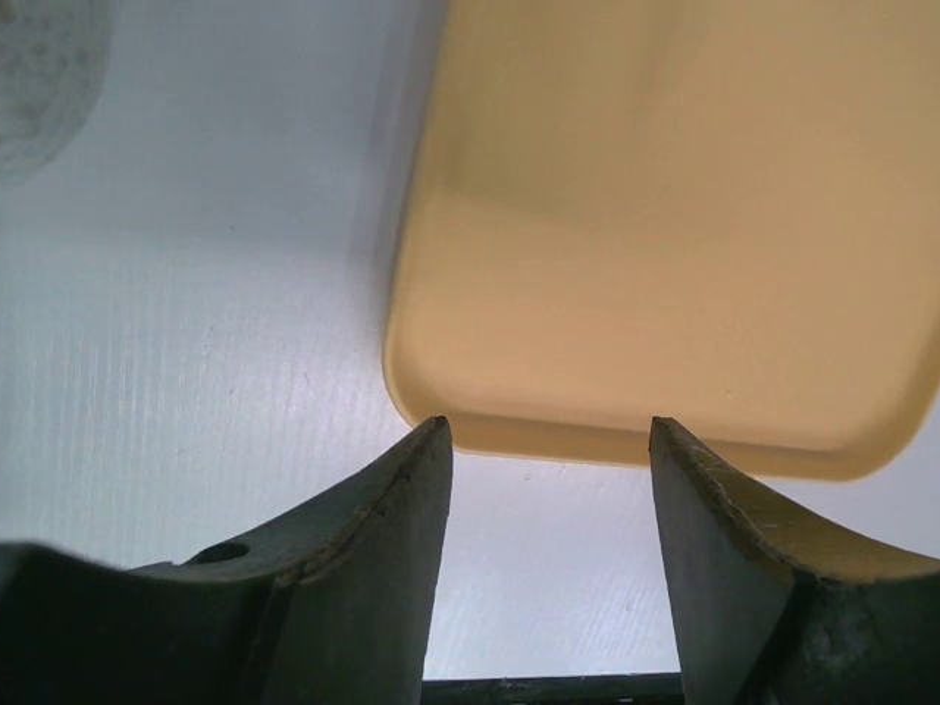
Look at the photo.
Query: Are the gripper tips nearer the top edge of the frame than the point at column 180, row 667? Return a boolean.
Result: True
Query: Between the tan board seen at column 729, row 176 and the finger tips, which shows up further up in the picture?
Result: The tan board seen at column 729, row 176
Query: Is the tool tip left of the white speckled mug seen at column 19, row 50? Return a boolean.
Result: False
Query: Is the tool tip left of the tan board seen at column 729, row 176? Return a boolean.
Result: True
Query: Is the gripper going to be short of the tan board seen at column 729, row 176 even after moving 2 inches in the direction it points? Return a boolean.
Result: True
